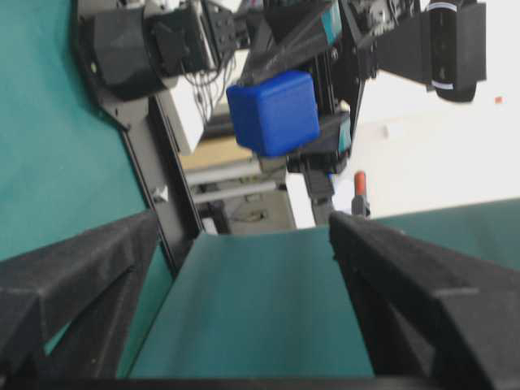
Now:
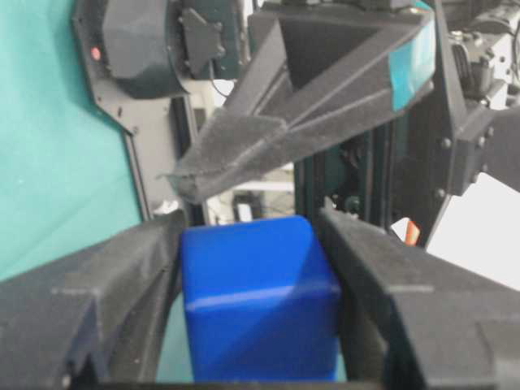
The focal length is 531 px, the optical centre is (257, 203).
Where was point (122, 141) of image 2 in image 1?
[120, 137]
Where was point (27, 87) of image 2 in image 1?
[51, 95]
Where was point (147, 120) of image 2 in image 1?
[135, 118]
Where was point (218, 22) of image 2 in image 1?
[181, 29]
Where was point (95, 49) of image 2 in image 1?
[93, 64]
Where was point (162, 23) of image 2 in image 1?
[140, 36]
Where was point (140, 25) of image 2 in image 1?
[123, 40]
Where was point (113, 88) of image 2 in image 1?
[108, 94]
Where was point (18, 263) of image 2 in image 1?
[67, 230]
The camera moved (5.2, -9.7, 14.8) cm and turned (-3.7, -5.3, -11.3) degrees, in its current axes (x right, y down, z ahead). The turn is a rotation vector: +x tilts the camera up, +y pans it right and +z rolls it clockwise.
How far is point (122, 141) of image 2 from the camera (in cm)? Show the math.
In image 1: (120, 137)
Lens distortion: small
Without the rotation = (120, 137) rotated by (3.7, 5.3, 11.3) degrees = (188, 83)
Disparity in x = 188 - 122 = 66 px
Pixels from centre = 188 - 257 = -69 px
Depth = (focal length * move right - pixels from centre * move ahead) / disparity = (531 * 5.2 - (-69) * 14.8) / 66 = (2761.2 - (-1021.2)) / 66 = 3782.4 / 66 = 57.3 cm
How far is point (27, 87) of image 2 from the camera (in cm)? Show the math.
In image 1: (51, 95)
Lens distortion: small
Without the rotation = (51, 95) rotated by (3.7, 5.3, 11.3) degrees = (130, 29)
Disparity in x = 130 - 27 = 103 px
Pixels from centre = 130 - 257 = -127 px
Depth = (focal length * move right - pixels from centre * move ahead) / disparity = (531 * 5.2 - (-127) * 14.8) / 103 = (2761.2 - (-1879.6)) / 103 = 4640.8 / 103 = 45.1 cm
